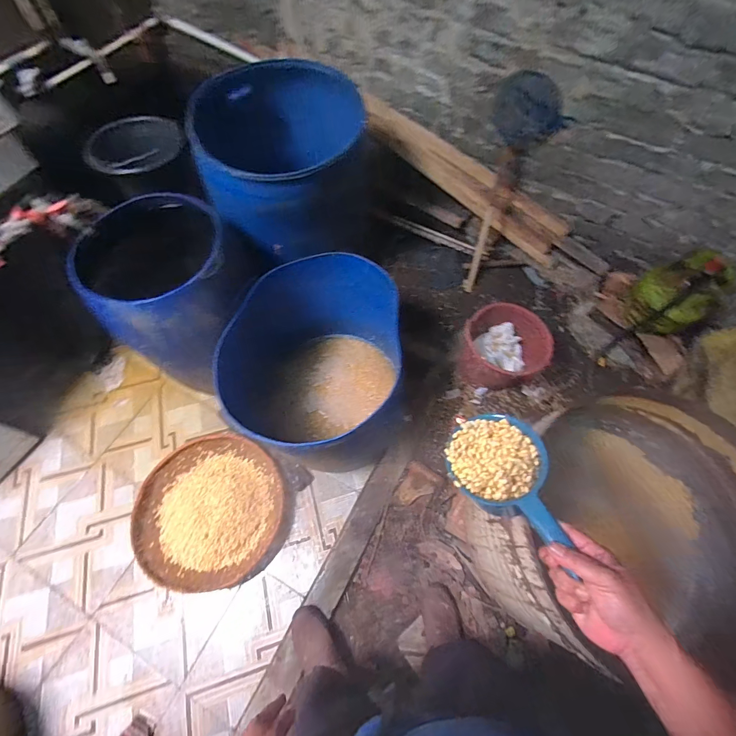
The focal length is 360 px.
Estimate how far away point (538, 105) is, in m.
1.364
